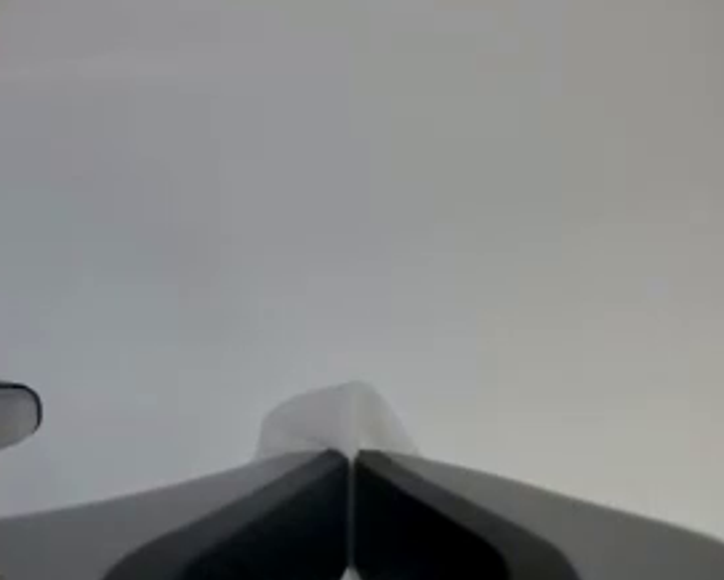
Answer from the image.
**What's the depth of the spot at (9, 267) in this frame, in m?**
Approx. 0.726 m

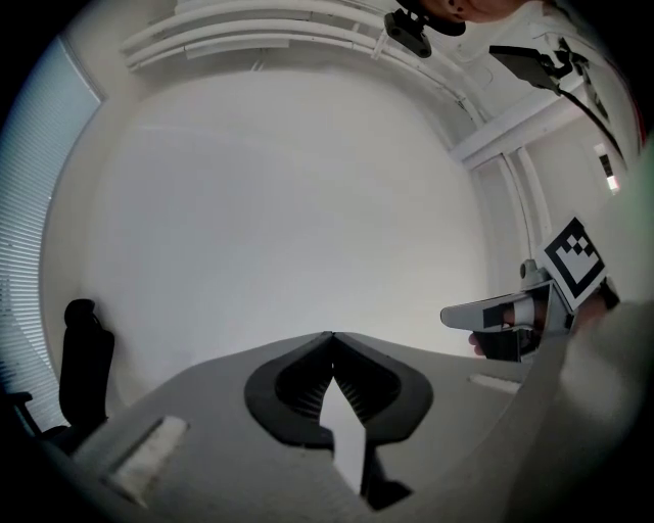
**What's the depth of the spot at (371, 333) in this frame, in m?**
Approx. 0.616 m

